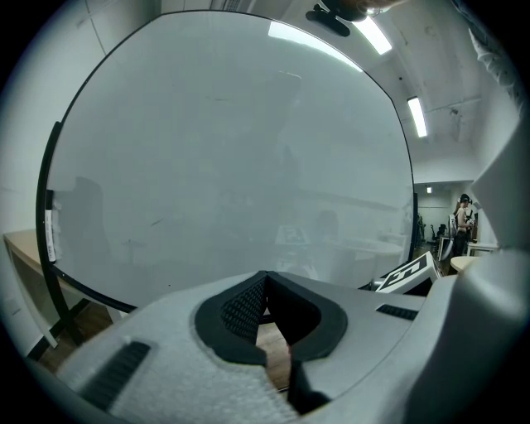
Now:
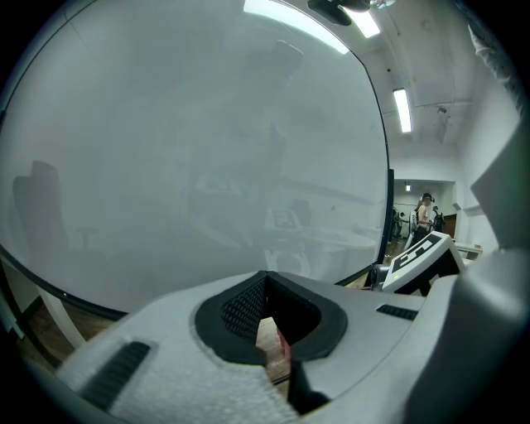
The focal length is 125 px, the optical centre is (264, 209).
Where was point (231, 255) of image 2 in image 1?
[362, 257]
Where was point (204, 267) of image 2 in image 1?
[355, 264]
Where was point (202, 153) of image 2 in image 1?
[356, 213]
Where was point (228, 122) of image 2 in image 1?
[362, 196]
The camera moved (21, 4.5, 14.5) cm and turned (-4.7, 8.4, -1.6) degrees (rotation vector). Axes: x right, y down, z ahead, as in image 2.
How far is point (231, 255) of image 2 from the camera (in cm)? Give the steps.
Match in image 1: (362, 257)
Lens distortion: too large to triangulate
Depth ≈ 12.9 cm
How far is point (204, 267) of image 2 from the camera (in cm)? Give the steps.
Match in image 1: (355, 264)
Lens distortion: too large to triangulate
Depth ≈ 12.0 cm
